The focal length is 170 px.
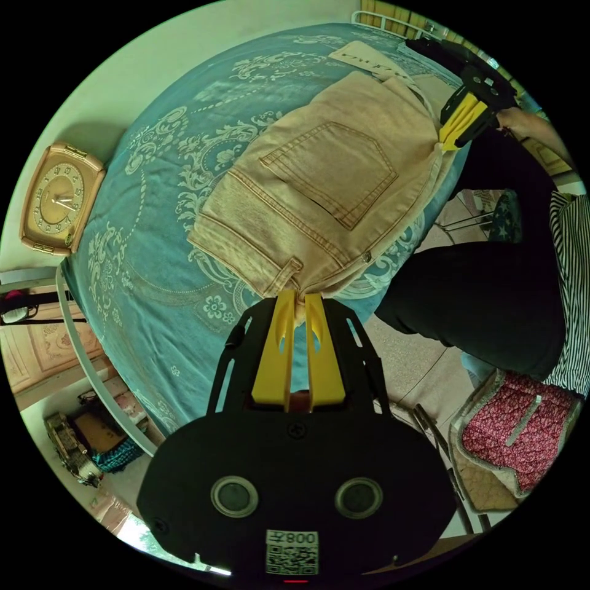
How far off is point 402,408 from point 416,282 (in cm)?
123.5

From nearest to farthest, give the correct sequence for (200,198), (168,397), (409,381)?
1. (200,198)
2. (168,397)
3. (409,381)

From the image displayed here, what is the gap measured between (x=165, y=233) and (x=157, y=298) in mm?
133

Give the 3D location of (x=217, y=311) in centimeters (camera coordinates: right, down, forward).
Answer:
(-13.6, 1.8, 27.2)

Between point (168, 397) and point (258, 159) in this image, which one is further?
point (168, 397)

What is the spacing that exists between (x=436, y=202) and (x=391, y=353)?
88.6cm

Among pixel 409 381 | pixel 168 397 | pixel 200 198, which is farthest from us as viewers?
pixel 409 381

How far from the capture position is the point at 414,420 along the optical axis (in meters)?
0.97

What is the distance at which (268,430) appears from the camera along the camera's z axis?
0.05 metres

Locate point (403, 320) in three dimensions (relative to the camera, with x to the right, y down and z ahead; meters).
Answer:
(0.189, 0.034, 0.276)

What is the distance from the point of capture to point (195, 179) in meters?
0.25

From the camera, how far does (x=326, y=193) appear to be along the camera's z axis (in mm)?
232

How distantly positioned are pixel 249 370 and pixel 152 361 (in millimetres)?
412

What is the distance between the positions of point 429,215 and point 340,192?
0.16 m

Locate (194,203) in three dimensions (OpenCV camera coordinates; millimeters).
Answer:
(-190, -179, 255)

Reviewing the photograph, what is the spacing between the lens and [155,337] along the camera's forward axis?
29.6cm

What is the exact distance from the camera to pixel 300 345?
25.9 centimetres

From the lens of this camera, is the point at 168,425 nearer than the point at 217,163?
No

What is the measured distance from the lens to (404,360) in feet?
2.96

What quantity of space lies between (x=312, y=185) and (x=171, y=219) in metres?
0.28

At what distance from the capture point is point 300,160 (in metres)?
0.23

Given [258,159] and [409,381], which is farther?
[409,381]

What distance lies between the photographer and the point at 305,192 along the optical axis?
0.757ft
